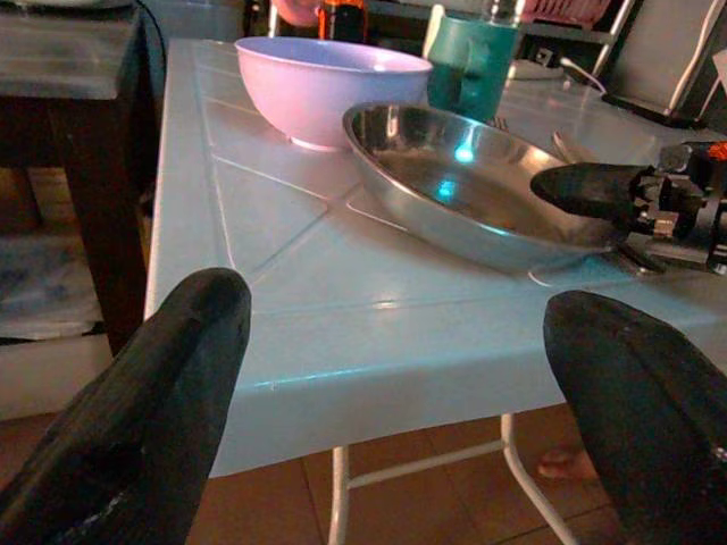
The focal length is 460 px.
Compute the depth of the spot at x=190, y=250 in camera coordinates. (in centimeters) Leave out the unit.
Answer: 21.0
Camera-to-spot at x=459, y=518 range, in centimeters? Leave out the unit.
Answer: 84.8
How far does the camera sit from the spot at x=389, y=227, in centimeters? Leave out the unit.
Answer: 25.0
